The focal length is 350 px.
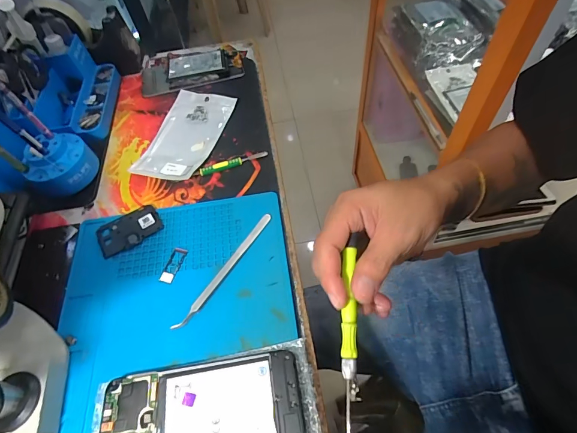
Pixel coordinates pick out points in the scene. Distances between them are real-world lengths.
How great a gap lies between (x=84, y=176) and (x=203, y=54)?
0.278m

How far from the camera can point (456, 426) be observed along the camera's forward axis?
0.405m

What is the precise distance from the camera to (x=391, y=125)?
0.959m

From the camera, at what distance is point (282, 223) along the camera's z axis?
1.285 feet

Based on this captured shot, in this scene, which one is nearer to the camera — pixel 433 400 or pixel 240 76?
pixel 433 400

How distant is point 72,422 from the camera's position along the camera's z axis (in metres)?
0.295

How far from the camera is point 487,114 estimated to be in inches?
17.89

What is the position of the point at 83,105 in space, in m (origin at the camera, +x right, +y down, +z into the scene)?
(-0.284, -0.153, 0.480)

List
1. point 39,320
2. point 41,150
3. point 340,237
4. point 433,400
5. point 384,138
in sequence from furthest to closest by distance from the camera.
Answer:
1. point 384,138
2. point 433,400
3. point 41,150
4. point 39,320
5. point 340,237

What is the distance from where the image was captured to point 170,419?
277 millimetres

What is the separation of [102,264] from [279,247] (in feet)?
0.628

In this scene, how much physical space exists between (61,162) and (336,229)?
341 millimetres

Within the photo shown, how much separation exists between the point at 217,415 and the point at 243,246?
0.158m

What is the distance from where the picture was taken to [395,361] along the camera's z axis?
470 millimetres

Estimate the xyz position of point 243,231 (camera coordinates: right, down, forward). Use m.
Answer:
(-0.050, 0.017, 0.386)

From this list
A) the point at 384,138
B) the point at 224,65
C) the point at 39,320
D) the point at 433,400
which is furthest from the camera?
the point at 384,138

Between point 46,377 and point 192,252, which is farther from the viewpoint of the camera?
point 192,252

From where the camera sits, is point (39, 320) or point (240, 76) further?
point (240, 76)

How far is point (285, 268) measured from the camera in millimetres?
361

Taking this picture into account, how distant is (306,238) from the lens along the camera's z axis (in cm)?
146.3

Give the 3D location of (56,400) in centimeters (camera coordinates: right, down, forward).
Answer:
(-19.7, 15.6, 29.5)

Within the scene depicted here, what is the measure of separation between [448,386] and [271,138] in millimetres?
381

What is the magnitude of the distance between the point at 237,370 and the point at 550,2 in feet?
1.509
